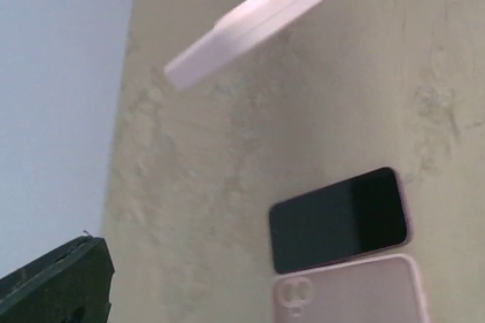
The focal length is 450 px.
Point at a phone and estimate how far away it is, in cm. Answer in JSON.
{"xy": [345, 220], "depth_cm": 41.3}
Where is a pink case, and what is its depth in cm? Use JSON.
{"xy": [358, 309], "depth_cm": 38.4}
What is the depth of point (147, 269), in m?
0.555
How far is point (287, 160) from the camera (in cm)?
48.7
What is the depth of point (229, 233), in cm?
49.9
